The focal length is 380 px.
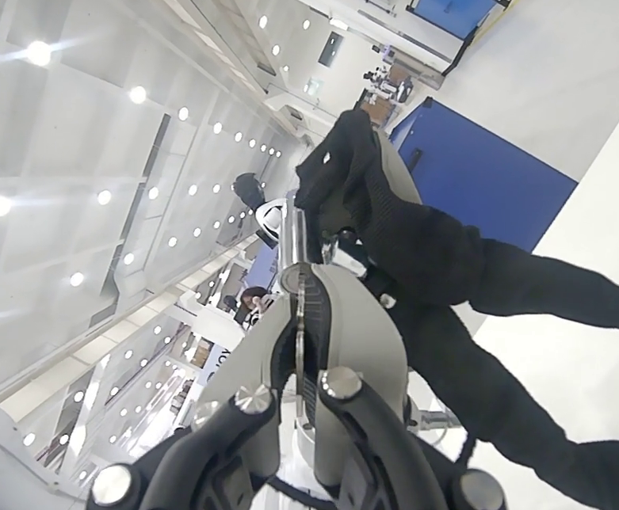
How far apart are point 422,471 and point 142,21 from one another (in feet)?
16.347

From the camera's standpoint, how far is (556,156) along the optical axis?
202.8 centimetres

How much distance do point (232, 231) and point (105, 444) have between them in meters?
3.944

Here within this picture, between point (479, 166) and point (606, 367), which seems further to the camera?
point (479, 166)

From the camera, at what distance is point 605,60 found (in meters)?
2.056

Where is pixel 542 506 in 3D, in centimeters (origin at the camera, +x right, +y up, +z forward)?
(22.5, -23.8, 34.1)

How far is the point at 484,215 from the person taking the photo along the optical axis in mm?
1149

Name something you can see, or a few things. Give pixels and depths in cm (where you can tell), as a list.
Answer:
- key (299, 345): 11.6 cm
- lock (291, 233)

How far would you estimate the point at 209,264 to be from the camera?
252.45 inches

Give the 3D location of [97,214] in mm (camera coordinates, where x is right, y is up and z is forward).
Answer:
(-2539, 507, 4545)

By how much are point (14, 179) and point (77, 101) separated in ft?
3.178

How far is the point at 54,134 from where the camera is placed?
3569mm

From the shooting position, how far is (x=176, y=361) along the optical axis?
5.678m

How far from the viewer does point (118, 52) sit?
391.6 centimetres

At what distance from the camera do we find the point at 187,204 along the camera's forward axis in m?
6.220

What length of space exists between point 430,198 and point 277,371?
3.729ft

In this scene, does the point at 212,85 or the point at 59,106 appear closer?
the point at 59,106
